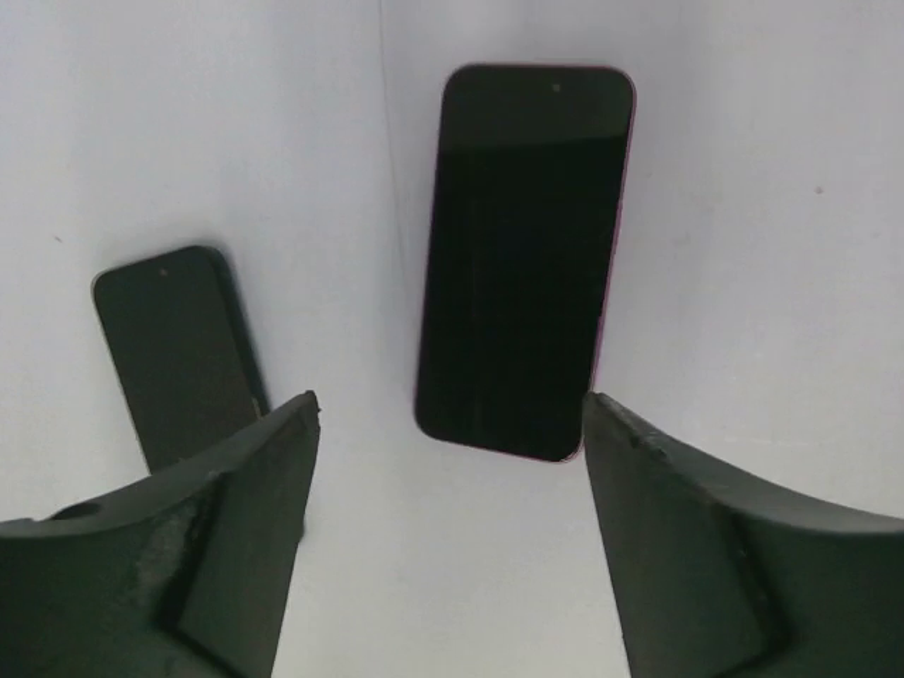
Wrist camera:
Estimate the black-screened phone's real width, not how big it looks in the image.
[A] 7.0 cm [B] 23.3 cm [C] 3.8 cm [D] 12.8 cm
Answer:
[A] 7.0 cm
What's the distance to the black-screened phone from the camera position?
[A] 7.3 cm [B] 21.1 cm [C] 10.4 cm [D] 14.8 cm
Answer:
[B] 21.1 cm
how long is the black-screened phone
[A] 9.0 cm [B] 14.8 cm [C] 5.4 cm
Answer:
[B] 14.8 cm
